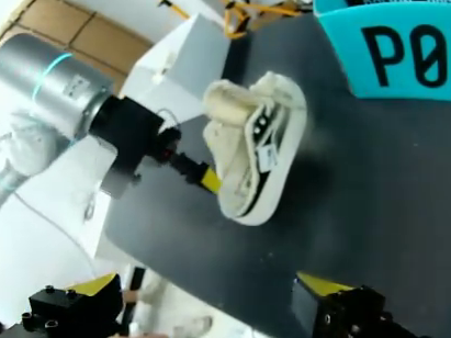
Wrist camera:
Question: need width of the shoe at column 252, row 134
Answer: about 13.3 cm

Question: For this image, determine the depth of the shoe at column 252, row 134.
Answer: about 28.1 cm

